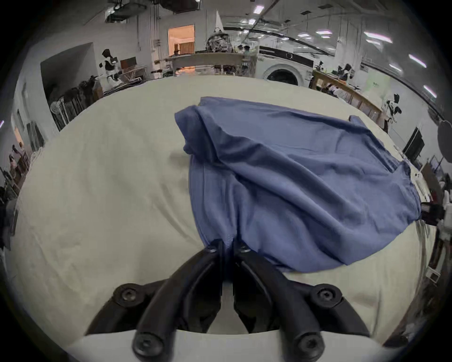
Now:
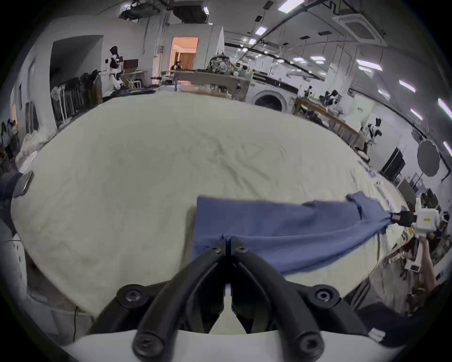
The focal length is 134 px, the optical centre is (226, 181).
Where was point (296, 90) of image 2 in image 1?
[311, 62]
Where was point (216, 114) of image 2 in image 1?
[217, 91]
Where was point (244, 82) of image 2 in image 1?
[250, 59]
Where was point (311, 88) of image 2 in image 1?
[322, 64]
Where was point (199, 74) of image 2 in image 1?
[198, 55]
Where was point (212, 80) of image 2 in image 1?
[214, 62]
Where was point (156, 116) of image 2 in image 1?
[130, 109]
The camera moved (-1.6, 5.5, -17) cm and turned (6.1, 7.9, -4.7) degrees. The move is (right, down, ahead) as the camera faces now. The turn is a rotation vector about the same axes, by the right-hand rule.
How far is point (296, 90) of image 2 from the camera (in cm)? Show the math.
In image 1: (311, 62)
Lens distortion: too large to triangulate
Depth ≈ 118.3 cm
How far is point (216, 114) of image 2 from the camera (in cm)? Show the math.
In image 1: (217, 91)
Lens distortion: too large to triangulate
Depth ≈ 53.1 cm
